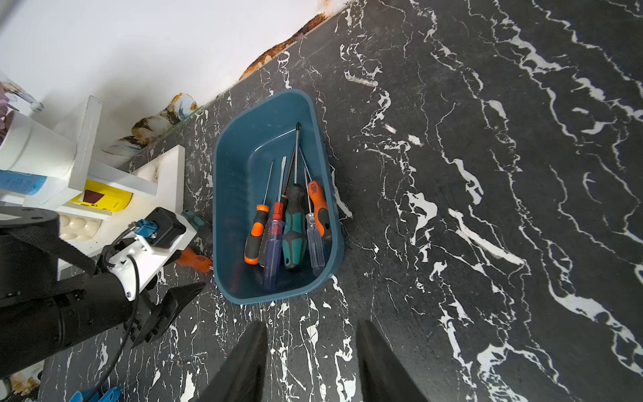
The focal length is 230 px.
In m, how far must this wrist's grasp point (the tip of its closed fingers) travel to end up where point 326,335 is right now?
0.196

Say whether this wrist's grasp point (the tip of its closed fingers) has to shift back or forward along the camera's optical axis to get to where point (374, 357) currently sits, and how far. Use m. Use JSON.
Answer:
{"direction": "back", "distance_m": 0.021}

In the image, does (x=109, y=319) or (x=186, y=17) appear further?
(x=186, y=17)

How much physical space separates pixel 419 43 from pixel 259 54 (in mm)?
313

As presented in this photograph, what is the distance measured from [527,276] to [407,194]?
0.415 feet

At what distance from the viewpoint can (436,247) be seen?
240 mm

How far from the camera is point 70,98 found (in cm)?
46.1

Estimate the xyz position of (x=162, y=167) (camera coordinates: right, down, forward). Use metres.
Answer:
(-0.315, -0.071, 0.477)

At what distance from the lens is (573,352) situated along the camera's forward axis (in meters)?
0.181

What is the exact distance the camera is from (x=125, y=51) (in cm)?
41.4

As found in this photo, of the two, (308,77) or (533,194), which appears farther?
(308,77)

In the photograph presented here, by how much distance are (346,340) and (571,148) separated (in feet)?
0.939

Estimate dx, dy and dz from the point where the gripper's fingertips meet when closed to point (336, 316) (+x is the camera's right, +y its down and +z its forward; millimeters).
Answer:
(29, 74, 171)

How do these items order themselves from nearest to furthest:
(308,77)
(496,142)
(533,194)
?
(533,194) < (496,142) < (308,77)

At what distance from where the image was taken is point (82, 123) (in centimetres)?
33.1

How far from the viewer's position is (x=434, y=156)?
0.265 meters

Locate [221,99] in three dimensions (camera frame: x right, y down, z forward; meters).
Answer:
(-0.192, -0.207, 0.478)

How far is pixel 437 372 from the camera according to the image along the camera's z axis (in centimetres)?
21.3

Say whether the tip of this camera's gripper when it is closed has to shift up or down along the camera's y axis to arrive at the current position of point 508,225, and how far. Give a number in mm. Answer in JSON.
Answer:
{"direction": "up", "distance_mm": 31}

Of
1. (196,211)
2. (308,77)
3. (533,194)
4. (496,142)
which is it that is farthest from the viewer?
(196,211)

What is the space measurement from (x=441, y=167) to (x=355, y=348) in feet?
0.702

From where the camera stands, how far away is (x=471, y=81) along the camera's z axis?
10.61 inches

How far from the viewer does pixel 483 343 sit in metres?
0.205

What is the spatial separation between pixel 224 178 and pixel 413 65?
30.6 cm

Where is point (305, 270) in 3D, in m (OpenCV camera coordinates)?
(-0.009, 0.079, 0.287)

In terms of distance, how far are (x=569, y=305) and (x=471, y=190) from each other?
4.53 inches

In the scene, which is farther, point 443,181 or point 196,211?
point 196,211
